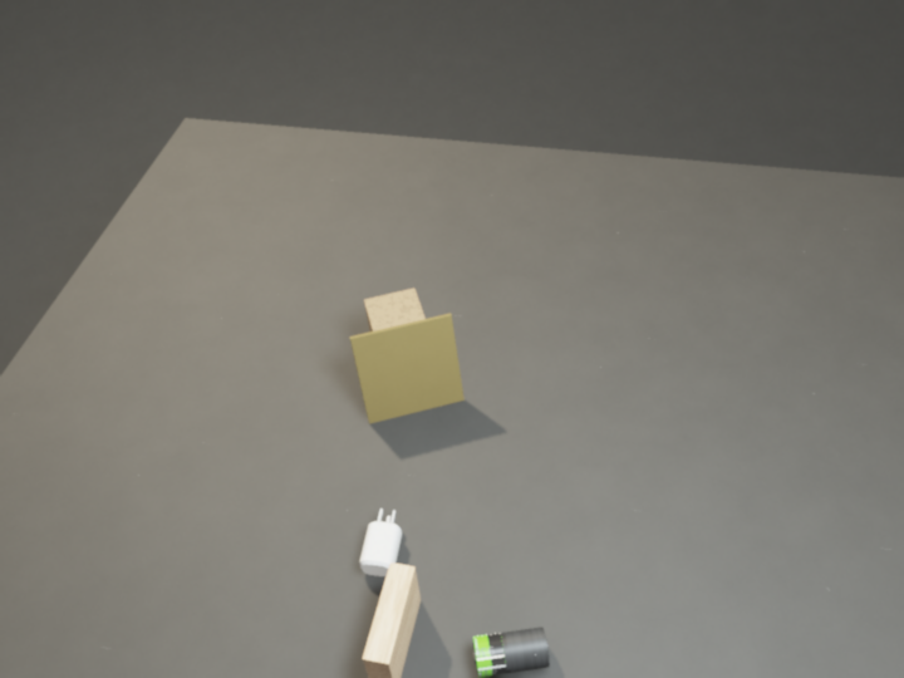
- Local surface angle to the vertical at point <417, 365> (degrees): 17 degrees
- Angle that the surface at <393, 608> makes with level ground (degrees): 0 degrees
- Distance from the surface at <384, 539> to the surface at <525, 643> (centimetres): 16.3 cm
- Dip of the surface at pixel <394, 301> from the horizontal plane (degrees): 0 degrees
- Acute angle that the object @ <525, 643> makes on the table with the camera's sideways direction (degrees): 7 degrees
